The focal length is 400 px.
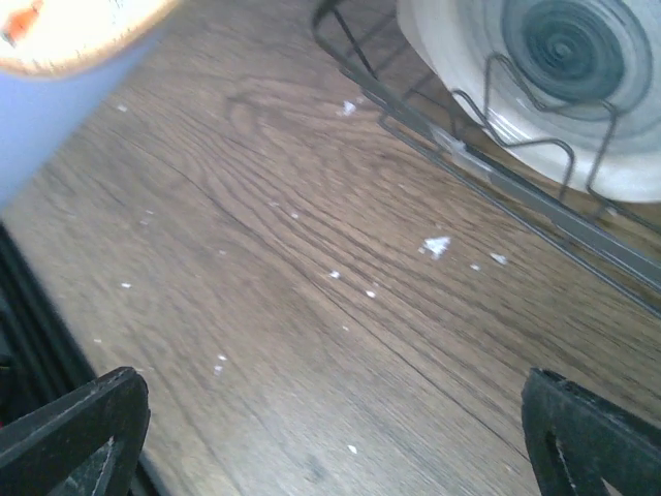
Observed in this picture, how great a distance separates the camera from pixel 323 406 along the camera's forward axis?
0.271 m

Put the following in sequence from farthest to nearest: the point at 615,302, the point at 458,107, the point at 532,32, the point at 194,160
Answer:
1. the point at 194,160
2. the point at 458,107
3. the point at 615,302
4. the point at 532,32

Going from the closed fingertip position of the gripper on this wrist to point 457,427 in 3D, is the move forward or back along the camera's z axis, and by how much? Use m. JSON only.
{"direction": "forward", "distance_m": 0.143}

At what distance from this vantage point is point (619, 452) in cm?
6.3

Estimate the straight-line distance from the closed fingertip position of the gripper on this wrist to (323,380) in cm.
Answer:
19.2

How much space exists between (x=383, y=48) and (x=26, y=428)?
0.405 m

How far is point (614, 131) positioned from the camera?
0.208 meters

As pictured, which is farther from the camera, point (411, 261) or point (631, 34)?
point (411, 261)

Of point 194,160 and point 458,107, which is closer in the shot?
point 458,107

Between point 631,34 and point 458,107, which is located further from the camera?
point 458,107

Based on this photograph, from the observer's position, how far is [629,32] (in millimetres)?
171

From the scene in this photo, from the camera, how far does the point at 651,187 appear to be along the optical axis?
0.207 meters

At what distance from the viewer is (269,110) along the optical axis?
16.14 inches

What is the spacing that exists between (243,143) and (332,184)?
0.390 ft

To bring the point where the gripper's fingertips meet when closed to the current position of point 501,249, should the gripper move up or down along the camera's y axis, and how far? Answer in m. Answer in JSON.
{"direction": "up", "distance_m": 0.033}

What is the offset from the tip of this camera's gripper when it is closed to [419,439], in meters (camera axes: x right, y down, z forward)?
(0.054, 0.082, 0.147)

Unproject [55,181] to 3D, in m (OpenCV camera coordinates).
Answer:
(-0.343, -0.084, 0.501)

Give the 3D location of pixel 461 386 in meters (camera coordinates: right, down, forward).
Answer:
(0.081, 0.085, 0.246)

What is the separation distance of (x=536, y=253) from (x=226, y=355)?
0.772ft

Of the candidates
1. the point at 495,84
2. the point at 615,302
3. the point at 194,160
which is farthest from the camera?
the point at 194,160

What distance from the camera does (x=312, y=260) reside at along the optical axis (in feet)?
1.050

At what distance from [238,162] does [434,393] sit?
0.274 m

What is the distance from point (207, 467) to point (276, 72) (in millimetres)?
374

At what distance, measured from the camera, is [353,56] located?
39.6 centimetres

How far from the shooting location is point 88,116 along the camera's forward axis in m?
0.535

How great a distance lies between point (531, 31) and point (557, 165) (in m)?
0.087

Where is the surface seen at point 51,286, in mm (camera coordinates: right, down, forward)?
(-293, 41, 421)
